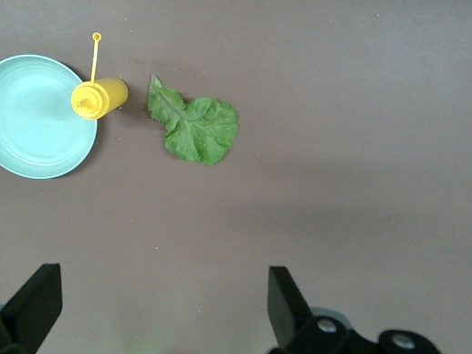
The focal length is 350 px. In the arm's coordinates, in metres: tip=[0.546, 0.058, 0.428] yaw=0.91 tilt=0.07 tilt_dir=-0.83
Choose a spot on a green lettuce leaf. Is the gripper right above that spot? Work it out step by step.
Green lettuce leaf: at (202, 126)
Where the gripper would land: (185, 134)
Error right in the image: about 0.028 m
Error up in the image: about 0.011 m
Image right, in the arm's axes = (cos(yaw), sin(yaw)) = (cos(0.91), sin(0.91)) = (0.614, 0.790)
Image up, in the arm's axes = (-sin(yaw), cos(yaw)) = (-0.790, 0.614)
Move = error right * image right + error up * image up = 0.028 * (0.614, 0.790) + 0.011 * (-0.790, 0.614) = (0.009, 0.029) m
New position = tip + move = (0.546, 0.058) + (0.009, 0.029) = (0.555, 0.087) m
Length of the move = sqrt(0.009^2 + 0.029^2) = 0.030 m
Lined up (within 0.02 m)? 0.030 >= 0.02, so no
